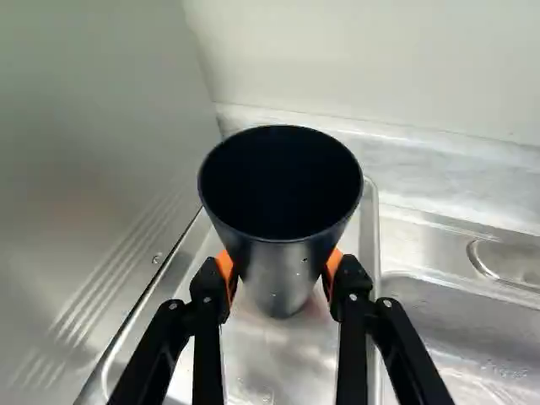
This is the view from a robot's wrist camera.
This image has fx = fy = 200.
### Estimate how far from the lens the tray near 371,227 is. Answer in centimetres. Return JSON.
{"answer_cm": 25.9}

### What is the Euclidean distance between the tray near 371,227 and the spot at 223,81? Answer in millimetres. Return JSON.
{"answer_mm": 290}

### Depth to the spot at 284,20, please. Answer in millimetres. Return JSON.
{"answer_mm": 217}

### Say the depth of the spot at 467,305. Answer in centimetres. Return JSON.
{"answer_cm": 23.8}

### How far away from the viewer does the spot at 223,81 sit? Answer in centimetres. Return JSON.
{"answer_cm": 29.0}

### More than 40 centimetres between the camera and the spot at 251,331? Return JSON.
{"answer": false}

